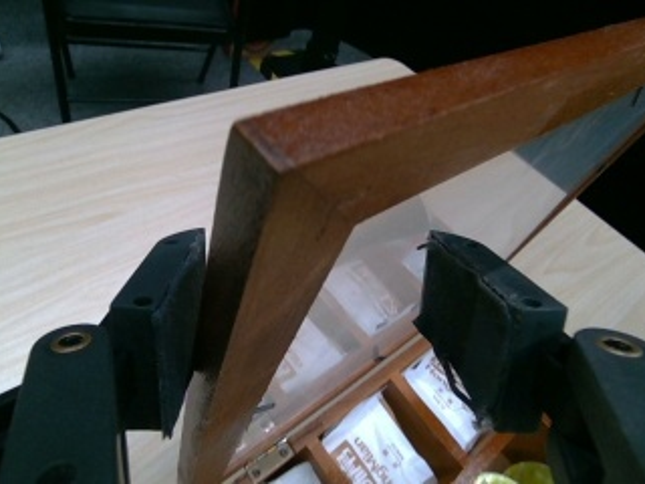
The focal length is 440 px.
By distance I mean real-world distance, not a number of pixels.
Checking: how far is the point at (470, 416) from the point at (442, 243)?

208 mm

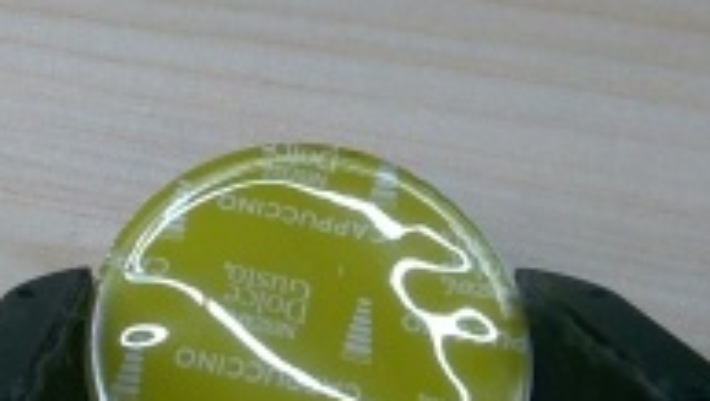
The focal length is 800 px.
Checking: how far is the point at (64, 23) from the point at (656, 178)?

115 mm

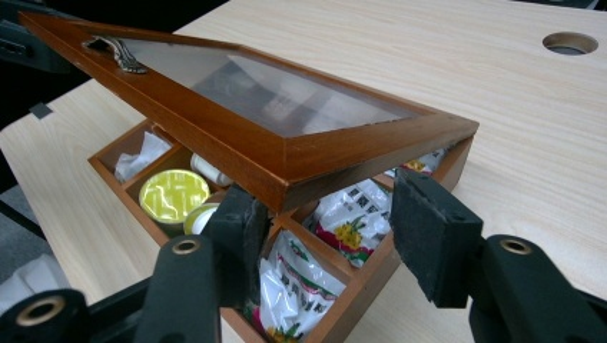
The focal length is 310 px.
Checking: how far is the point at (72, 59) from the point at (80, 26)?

89 mm

